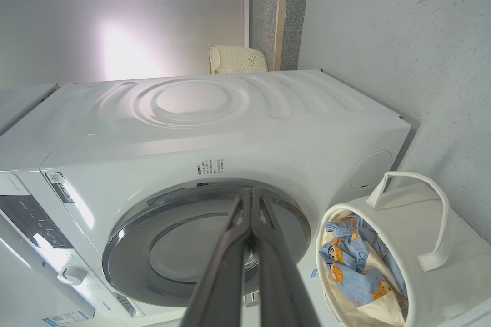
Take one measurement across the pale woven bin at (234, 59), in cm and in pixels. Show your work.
Real size ≈ 24.9 cm
Edges: (209, 59), (265, 59)
Size in pixels = 265 - 209 = 56 px
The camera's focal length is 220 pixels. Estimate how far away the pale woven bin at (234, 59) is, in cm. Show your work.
Depth = focal length × real size / size in pixels = 220 × 24.9 / 56 = 97.8 cm
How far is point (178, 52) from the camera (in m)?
1.138
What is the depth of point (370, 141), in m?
0.472
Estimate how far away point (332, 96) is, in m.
0.589
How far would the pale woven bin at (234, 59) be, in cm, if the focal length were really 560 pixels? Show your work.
Depth = focal length × real size / size in pixels = 560 × 24.9 / 56 = 249.0 cm
